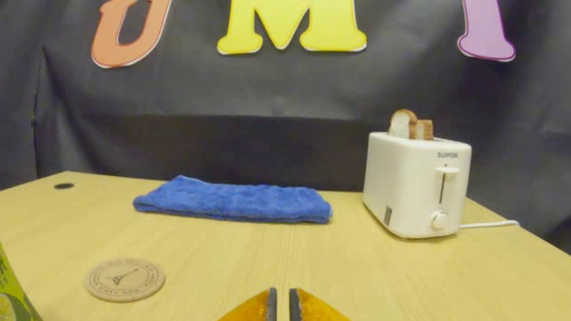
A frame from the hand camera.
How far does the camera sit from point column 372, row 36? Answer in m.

Seen from the camera, point column 372, row 36 lies at a depth of 0.57m.

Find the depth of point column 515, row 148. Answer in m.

Point column 515, row 148 sits 0.52m from the camera.

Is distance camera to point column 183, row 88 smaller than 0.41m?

No.

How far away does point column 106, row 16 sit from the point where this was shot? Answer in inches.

Seen from the camera, point column 106, row 16 lies at a depth of 27in.

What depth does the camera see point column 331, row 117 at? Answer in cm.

The depth of point column 331, row 117 is 61cm.

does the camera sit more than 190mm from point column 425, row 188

Yes.

